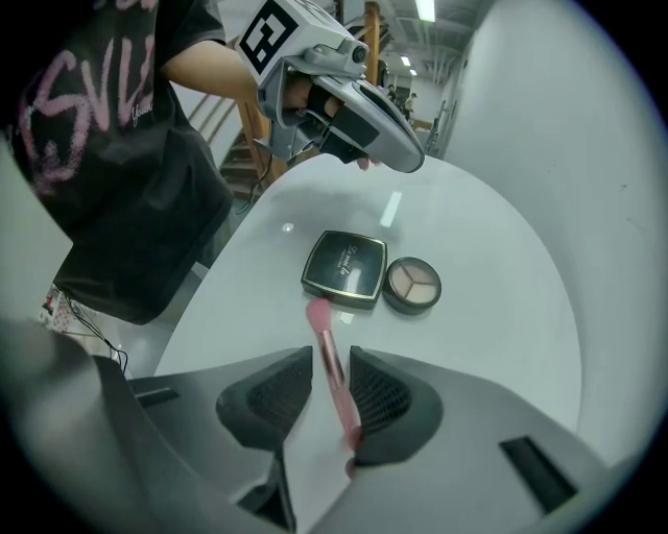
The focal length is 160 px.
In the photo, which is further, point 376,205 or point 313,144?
point 376,205

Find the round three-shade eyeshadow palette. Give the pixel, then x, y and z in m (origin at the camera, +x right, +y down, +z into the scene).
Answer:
(411, 286), at (0.066, 0.015, 0.125)

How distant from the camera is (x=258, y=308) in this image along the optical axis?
0.133 metres

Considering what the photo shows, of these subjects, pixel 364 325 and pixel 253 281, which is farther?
pixel 253 281

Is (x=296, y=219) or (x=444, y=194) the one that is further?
(x=444, y=194)

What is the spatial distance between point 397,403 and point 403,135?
0.558 ft

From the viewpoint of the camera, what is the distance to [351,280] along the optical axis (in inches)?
5.01

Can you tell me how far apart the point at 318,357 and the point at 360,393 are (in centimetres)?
4.0

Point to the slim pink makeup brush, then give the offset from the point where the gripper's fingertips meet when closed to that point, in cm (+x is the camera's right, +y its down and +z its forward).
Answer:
(325, 349), offset (0.1, 0.8, 0.4)

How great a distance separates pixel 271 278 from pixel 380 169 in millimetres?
285

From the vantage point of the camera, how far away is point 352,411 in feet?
0.344

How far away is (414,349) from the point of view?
0.366ft

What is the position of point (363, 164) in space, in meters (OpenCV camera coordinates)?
(0.034, -0.116, 0.157)

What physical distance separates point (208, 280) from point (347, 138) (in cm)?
19.4

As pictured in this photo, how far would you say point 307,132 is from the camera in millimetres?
130

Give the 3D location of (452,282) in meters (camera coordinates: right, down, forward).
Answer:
(0.125, 0.015, 0.143)

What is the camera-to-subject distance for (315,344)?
0.382 ft

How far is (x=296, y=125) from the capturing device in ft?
0.393

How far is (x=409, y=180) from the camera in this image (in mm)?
255
